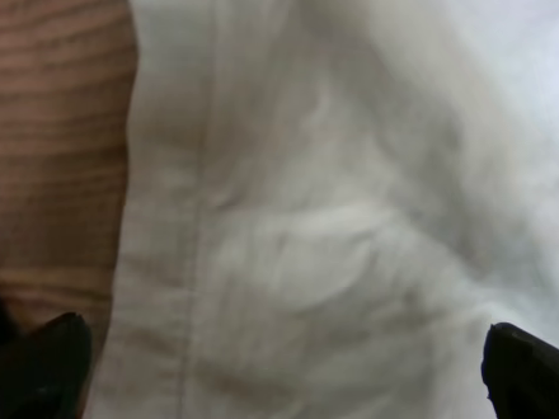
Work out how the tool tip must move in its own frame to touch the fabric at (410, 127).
Right 4.3 centimetres, up 2.9 centimetres, forward 6.9 centimetres
